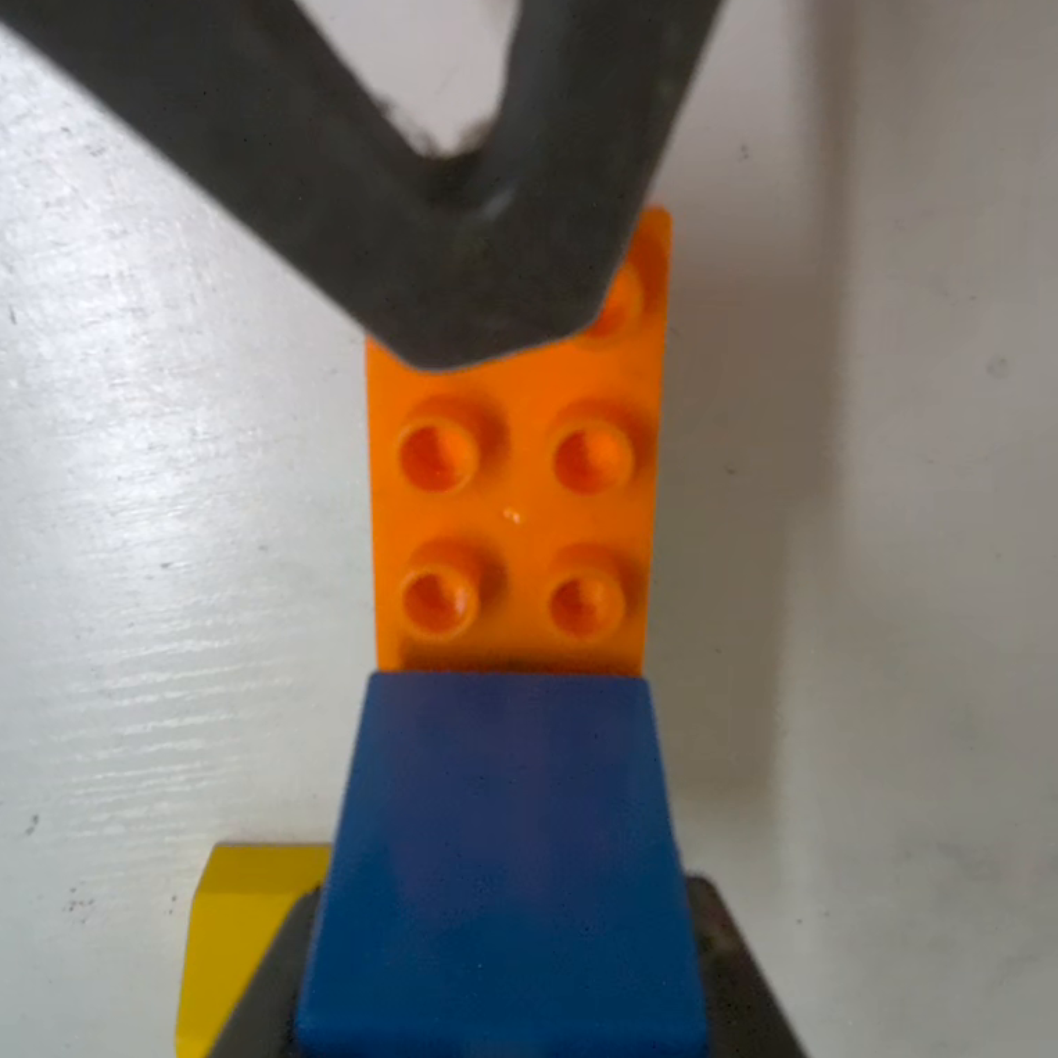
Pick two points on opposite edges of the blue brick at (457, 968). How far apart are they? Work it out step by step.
True span ≈ 3.0 cm
Edge pixels: (308, 968), (695, 968)
Apparent span = 695 - 308 = 387 px
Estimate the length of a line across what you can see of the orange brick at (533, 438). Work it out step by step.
True span ≈ 3.0 cm
Edge pixels: (369, 436), (656, 441)
Apparent span = √((656 - 369)² + (441 - 436)²) = 287 px
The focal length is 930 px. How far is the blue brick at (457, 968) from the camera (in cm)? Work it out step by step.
Distance from the camera = focal length · true span / apparent span = 930 · 3.0 / 387 = 7.2 cm
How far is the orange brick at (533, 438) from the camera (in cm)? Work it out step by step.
Distance from the camera = focal length · true span / apparent span = 930 · 3.0 / 287 = 9.7 cm
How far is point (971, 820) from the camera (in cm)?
19.3
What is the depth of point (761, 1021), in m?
0.08
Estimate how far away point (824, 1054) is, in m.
0.21
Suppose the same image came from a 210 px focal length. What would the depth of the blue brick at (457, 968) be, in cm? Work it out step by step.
Distance from the camera = focal length · true span / apparent span = 210 · 3.0 / 387 = 1.6 cm
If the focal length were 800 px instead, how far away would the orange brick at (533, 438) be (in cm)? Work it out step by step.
Distance from the camera = focal length · true span / apparent span = 800 · 3.0 / 287 = 8.4 cm
